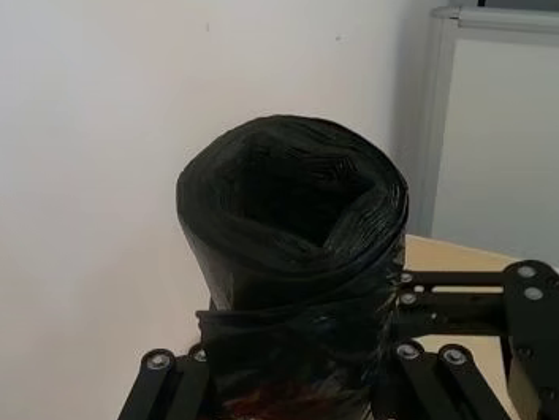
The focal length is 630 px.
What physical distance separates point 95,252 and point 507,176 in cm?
66.6

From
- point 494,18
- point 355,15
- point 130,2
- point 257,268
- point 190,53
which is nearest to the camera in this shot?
point 257,268

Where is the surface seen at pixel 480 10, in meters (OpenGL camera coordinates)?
(0.258, 0.255, -0.809)

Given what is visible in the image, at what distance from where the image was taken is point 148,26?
0.331m

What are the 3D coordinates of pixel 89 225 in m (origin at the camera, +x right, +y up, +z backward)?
(-0.101, -0.009, -0.332)

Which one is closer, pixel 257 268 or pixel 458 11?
pixel 257 268

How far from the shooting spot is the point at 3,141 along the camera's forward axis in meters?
0.264

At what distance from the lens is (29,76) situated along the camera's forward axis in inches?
10.54

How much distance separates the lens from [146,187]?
1.214 feet

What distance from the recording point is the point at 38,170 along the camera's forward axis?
0.288 meters

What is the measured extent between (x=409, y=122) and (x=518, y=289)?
0.735 m

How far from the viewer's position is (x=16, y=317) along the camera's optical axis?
0.955 ft

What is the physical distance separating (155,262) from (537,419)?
278 mm

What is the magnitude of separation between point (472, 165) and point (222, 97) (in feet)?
1.800

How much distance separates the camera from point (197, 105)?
1.282 feet

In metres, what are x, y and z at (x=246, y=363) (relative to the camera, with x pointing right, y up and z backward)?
(-0.007, -0.033, -0.133)

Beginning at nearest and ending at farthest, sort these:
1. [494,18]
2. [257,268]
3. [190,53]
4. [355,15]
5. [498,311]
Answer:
[257,268] → [498,311] → [190,53] → [355,15] → [494,18]

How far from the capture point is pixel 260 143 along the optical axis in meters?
0.136

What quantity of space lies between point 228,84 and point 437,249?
0.839 feet

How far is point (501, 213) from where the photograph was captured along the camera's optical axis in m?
0.879

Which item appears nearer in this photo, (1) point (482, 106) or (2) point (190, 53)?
(2) point (190, 53)

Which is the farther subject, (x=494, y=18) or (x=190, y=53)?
(x=494, y=18)

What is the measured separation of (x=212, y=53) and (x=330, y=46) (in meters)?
0.199
